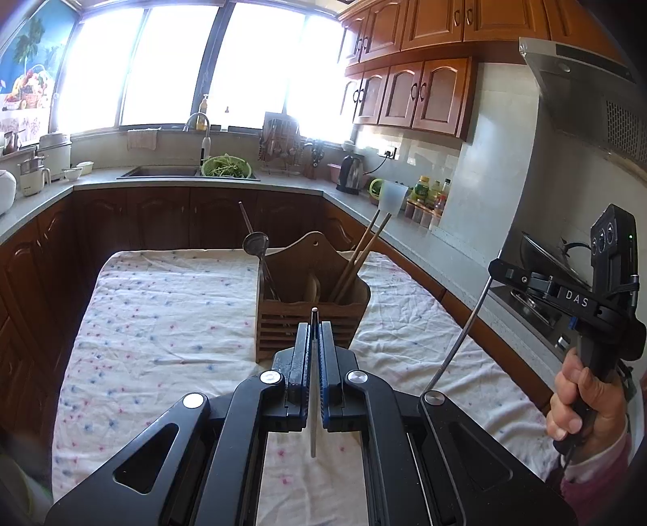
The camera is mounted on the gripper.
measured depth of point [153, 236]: 1132 millimeters
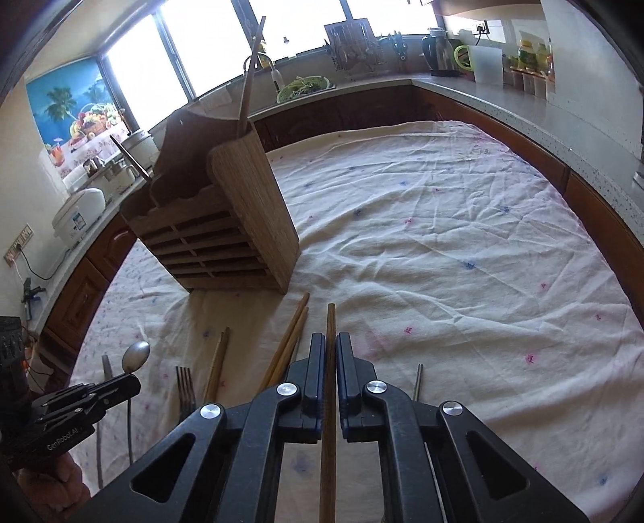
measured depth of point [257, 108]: 1328 millimeters
